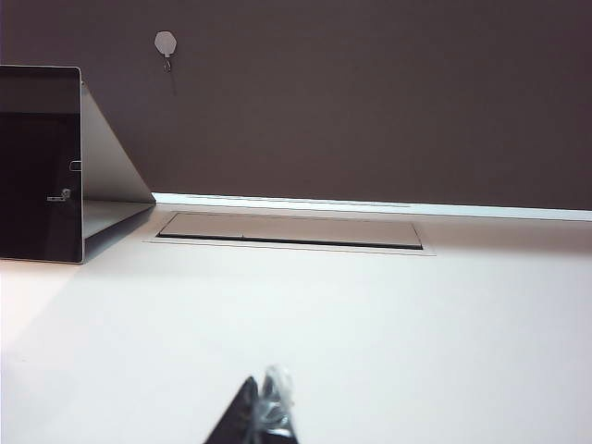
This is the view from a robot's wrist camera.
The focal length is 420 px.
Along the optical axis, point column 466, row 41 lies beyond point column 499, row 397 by 253 millimetres.
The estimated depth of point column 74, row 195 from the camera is 507 millimetres.
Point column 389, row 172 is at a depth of 673 millimetres.
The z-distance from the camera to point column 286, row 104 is 636 millimetres.
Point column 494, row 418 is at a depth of 312 millimetres.
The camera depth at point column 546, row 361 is 372 millimetres.
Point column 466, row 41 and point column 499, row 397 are 468 millimetres apart.
